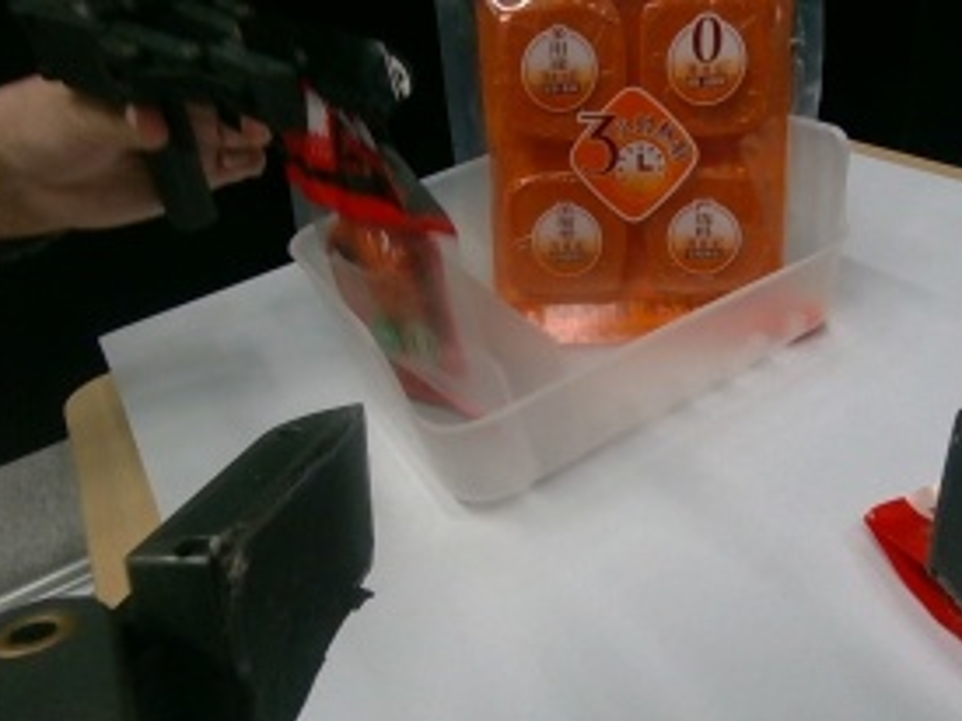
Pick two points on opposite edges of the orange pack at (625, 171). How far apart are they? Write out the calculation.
Physical size ≈ 14.4 cm
Opposite edges: (491, 171), (785, 171)
Size in pixels = 785 - 491 = 294 px
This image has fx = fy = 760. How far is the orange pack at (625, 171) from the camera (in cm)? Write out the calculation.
Depth = focal length · physical size / size in pixels = 760 · 14.4 / 294 = 37.2 cm
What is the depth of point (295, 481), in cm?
7.4
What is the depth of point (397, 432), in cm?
37.2
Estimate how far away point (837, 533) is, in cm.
28.2
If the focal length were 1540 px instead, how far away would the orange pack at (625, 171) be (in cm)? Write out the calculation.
Depth = focal length · physical size / size in pixels = 1540 · 14.4 / 294 = 75.4 cm
